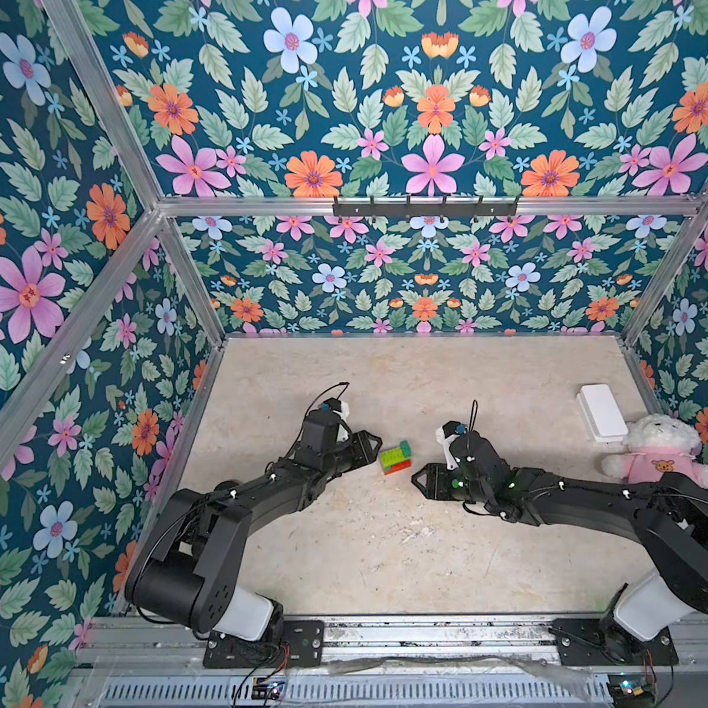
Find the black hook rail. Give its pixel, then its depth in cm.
(373, 209), 94.4 cm
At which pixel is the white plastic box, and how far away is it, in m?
(599, 405), 1.017 m
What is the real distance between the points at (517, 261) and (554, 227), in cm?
11.8
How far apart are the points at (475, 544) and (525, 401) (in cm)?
39.1
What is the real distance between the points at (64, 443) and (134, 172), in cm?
54.5
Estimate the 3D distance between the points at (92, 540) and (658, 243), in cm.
135.6
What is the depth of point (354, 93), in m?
0.786
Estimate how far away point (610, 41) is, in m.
0.728
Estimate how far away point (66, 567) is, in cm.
73.4
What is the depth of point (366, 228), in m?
1.014
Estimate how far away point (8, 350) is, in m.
0.623
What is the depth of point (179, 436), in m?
1.076
